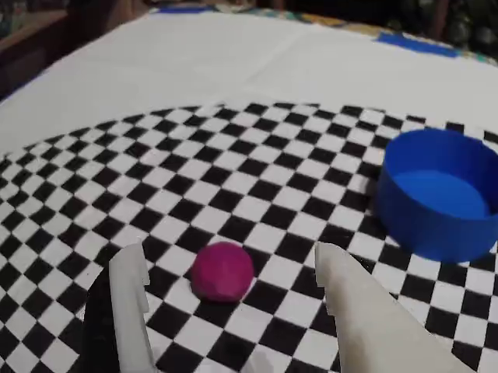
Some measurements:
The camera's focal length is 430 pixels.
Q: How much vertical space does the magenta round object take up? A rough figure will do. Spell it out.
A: Three centimetres
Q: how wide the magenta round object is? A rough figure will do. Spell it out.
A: Three centimetres
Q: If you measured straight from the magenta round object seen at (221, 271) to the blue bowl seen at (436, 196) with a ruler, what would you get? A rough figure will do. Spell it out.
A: Eighteen centimetres
